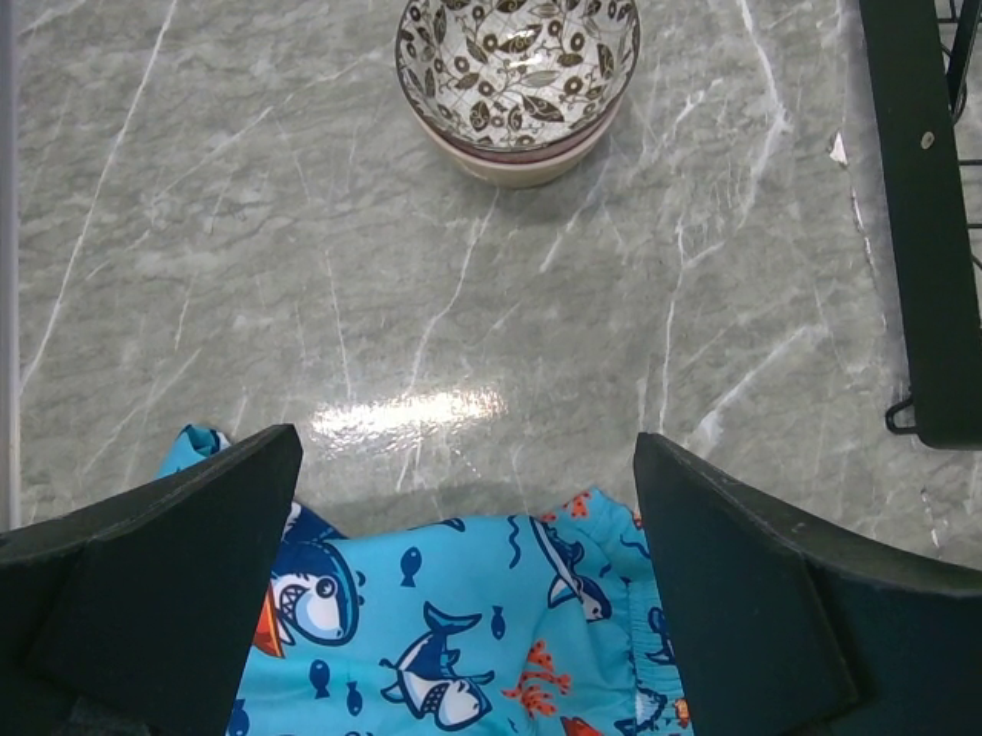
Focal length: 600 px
Horizontally, the gripper falls on this side of the leaf-patterned bowl near (x=513, y=80) in the photo: left
In this shot, the vertical image direction of the blue cartoon-print cloth near (x=476, y=624) with respect to the leaf-patterned bowl near (x=513, y=80) is down.
